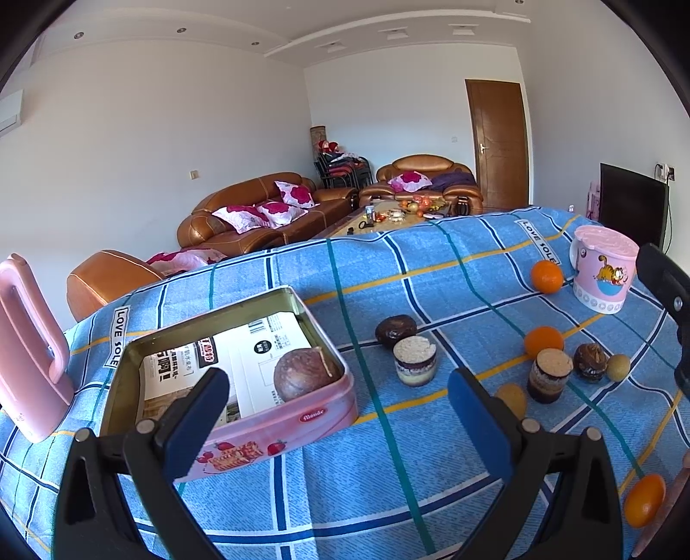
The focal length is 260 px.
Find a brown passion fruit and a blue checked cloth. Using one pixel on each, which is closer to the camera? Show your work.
Brown passion fruit: at (307, 374), depth: about 16.2 cm
Blue checked cloth: at (388, 495), depth: about 11.9 cm
Compare the depths: 11.9 < 16.2
Closer: blue checked cloth
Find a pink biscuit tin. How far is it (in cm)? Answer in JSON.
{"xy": [276, 427], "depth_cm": 14.2}
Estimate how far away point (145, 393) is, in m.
0.208
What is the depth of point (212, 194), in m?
2.275
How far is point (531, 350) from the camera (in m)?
0.178
